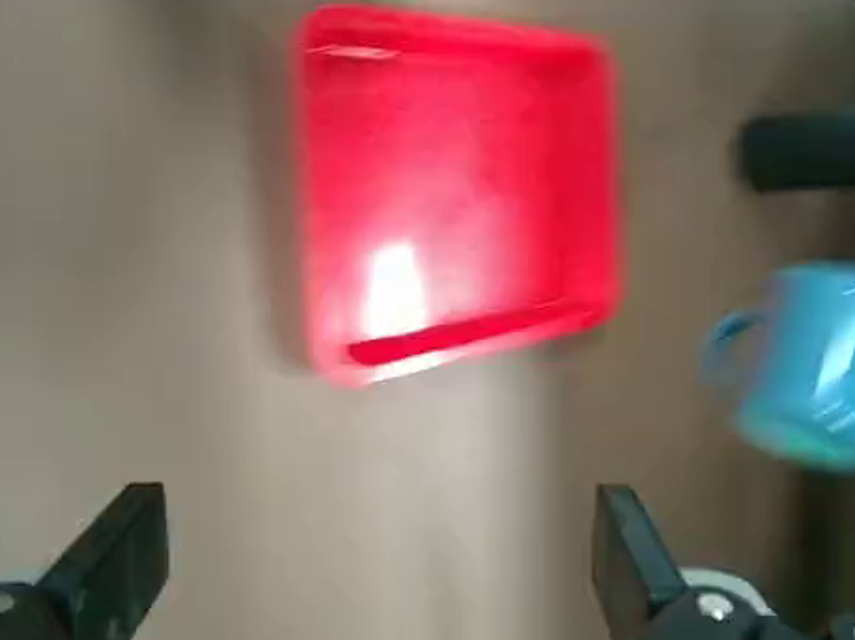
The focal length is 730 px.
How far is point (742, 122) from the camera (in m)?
0.93
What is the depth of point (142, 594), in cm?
12.9
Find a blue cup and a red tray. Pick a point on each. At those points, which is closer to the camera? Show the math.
Blue cup: at (850, 422), depth ~ 35.4 cm
Red tray: at (460, 185), depth ~ 61.6 cm
Compare the depths: 35.4 < 61.6
Closer to the camera: blue cup
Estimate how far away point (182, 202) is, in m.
0.46
